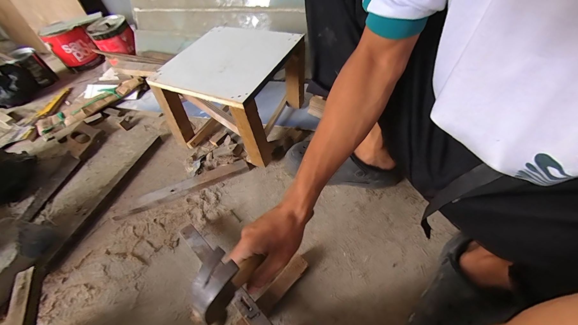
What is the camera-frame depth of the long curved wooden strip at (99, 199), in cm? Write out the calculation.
Edge pixels: (159, 135), (45, 273)
Actual span parallel to the image plane ≈ 46.7 cm
Apparent span = √((159 - 45)² + (273 - 135)²) = 179 px
Focal length ≈ 250 px
Distance = focal length · actual span / apparent span = 250 · 46.7 / 179 = 65.2 cm
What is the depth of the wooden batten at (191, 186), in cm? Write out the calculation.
Edge pixels: (112, 217), (252, 165)
Actual span parallel to the image plane ≈ 38.5 cm
Apparent span = √((252 - 112)² + (217 - 165)²) = 149 px
Distance = focal length · actual span / apparent span = 250 · 38.5 / 149 = 64.6 cm
